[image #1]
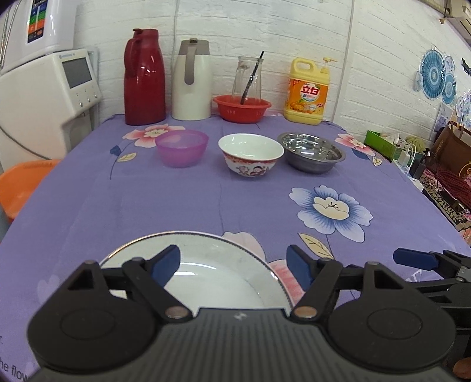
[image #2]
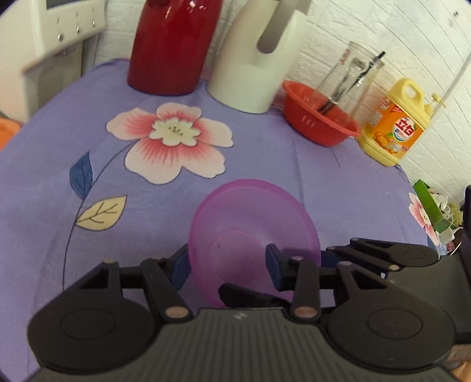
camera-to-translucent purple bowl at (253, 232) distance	165mm.
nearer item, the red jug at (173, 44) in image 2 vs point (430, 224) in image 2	The red jug at (173, 44) in image 2.
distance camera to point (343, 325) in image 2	50mm.
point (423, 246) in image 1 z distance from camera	266mm.
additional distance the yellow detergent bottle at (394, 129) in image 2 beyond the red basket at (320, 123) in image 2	76mm.
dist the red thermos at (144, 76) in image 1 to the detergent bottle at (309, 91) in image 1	526mm.
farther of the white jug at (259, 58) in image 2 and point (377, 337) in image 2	The white jug at (259, 58) in image 2.
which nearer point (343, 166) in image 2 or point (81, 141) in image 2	Point (81, 141) in image 2.
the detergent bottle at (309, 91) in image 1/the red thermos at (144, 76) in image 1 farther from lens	The detergent bottle.
